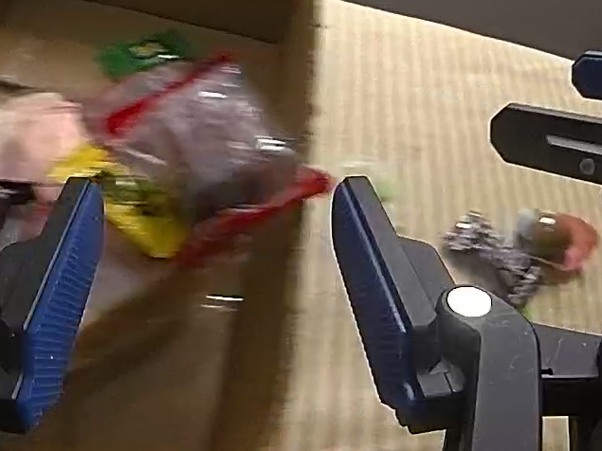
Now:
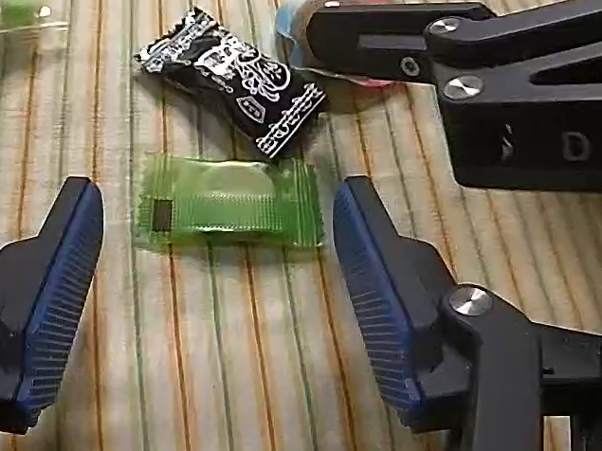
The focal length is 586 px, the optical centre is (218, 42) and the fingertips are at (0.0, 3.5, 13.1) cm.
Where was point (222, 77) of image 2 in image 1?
[493, 257]
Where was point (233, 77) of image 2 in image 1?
[499, 258]
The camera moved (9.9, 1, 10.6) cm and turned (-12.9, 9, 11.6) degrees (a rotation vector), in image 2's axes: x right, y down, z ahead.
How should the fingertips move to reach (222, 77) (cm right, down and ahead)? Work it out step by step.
Same point in image 1: (493, 257)
Lens distortion: too large to triangulate
Depth by eye ≈ 16.0 cm
Right of the camera = (x − centre x) × depth ÷ focal length = (222 − 218) × 16.0 ÷ 586 = 0.1 cm
Down from the camera = (y − centre y) × depth ÷ focal length = (77 − 42) × 16.0 ÷ 586 = 1.0 cm
Offset = (right, down, depth) − fingertips = (0.1, 1.0, 16.0) − (0.0, 3.5, 13.1) = (0.1, -2.5, 2.9) cm
Is that point where the fingertips would close? no
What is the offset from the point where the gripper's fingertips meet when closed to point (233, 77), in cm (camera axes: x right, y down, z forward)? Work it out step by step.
Same point in image 1: (499, 258)
Lens distortion: too large to triangulate
Depth by eye ≈ 16.1 cm
Right of the camera = (x − centre x) × depth ÷ focal length = (233 − 218) × 16.1 ÷ 586 = 0.4 cm
Down from the camera = (y − centre y) × depth ÷ focal length = (77 − 42) × 16.1 ÷ 586 = 1.0 cm
Offset = (right, down, depth) − fingertips = (0.4, 1.0, 16.1) − (0.0, 3.5, 13.1) = (0.4, -2.5, 3.0) cm
Is that point where the fingertips would close? no
